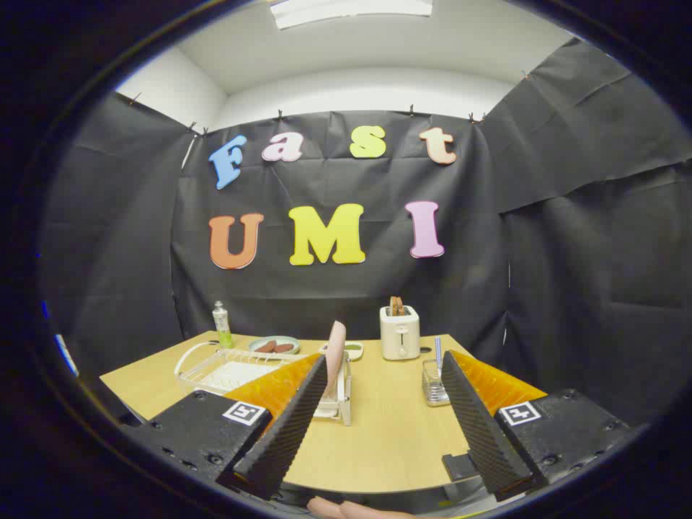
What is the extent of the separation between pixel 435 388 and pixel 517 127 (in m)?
1.261

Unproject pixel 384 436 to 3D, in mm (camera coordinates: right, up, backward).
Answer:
(46, -348, -279)

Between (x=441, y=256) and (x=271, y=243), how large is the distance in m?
0.808

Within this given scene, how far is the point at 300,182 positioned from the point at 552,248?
1.180m

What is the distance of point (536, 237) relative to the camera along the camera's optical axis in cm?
73.1

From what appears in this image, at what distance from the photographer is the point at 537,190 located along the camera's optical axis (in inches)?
26.76

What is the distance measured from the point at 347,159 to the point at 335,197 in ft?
0.803

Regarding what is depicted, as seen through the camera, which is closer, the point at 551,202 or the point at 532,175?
the point at 551,202

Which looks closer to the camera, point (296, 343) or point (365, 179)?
point (296, 343)

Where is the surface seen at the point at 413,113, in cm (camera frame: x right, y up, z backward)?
(35.1, 102.1, -108.9)

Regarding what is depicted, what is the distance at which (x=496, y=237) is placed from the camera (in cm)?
98.4

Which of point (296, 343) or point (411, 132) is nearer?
point (296, 343)

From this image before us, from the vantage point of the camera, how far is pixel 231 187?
1.087m

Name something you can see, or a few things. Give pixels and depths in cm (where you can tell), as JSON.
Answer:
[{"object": "wooden table", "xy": [388, 440]}, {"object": "spoon", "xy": [438, 348]}, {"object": "white wire tray", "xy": [223, 367]}, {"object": "white toaster", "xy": [401, 331], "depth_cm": 66.2}, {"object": "small dish rack", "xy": [342, 399], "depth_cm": 34.7}, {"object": "green bottle", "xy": [223, 326], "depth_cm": 75.8}]

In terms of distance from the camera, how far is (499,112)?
2.624ft

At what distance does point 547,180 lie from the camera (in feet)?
1.984

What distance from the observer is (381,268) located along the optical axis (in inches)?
40.84

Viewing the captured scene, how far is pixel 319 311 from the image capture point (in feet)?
3.394
